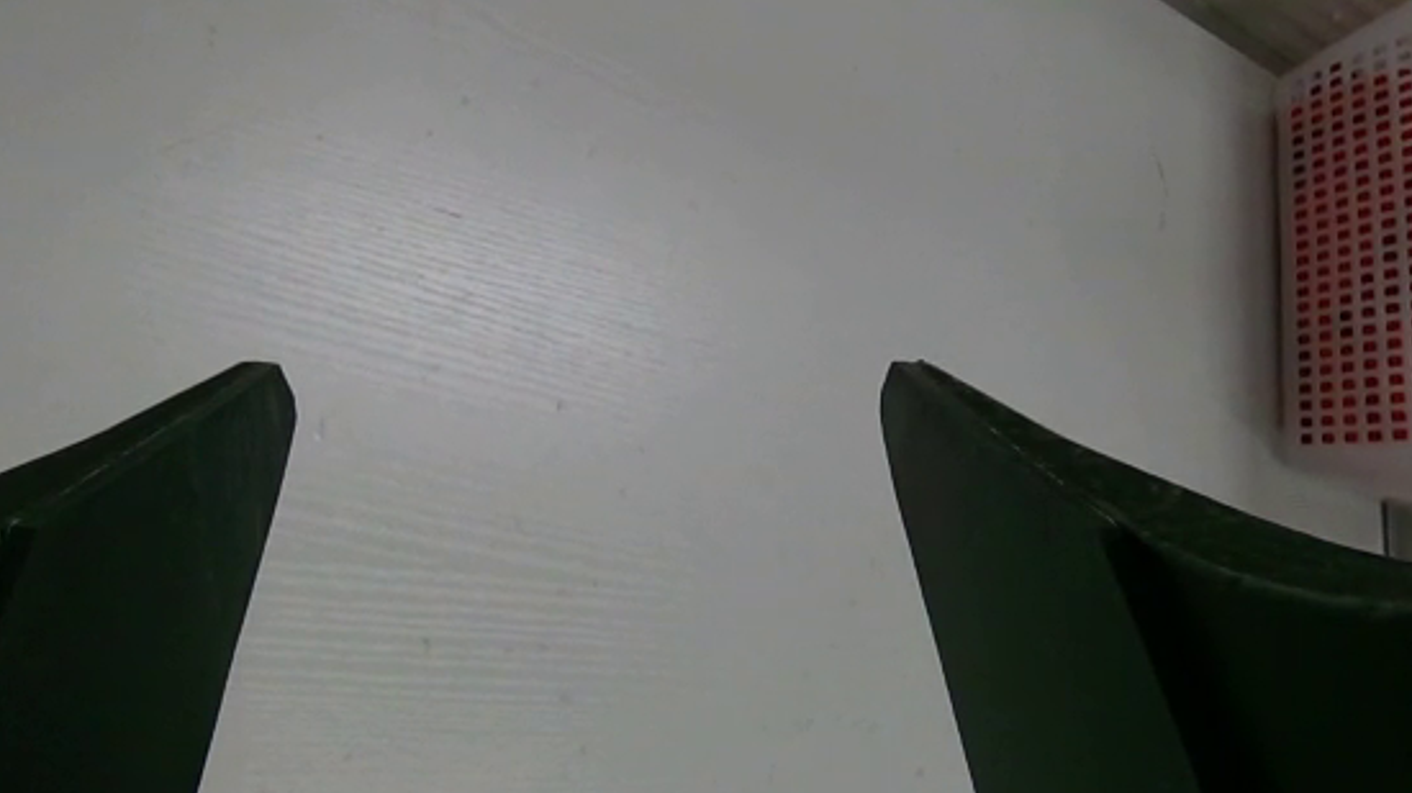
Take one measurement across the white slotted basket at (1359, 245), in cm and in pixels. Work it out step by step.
Real span ≈ 28.5 cm
Edges: (1355, 34), (1355, 481)
Span in the image = 481 − 34 = 447 px
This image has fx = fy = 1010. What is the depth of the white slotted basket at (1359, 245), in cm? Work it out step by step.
Depth = focal length × real span ÷ span in the image = 1010 × 28.5 ÷ 447 = 64.4 cm
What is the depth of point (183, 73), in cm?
32.2
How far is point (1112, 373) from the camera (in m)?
0.549
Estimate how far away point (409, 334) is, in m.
0.348
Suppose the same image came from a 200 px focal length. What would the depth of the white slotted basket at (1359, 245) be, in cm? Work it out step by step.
Depth = focal length × real span ÷ span in the image = 200 × 28.5 ÷ 447 = 12.8 cm
